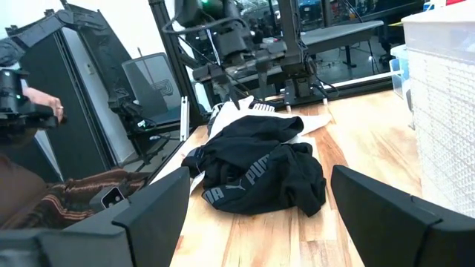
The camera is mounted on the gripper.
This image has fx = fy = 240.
Q: Can you confirm the white basket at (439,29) lies to the right of the end effector? True or false?
A: true
Q: Quick one: fingertip distance to the black cloth at (264,178)?
A: about 9.3 inches
Q: how much further forward from the jaw tips to the white basket
A: about 3.2 inches
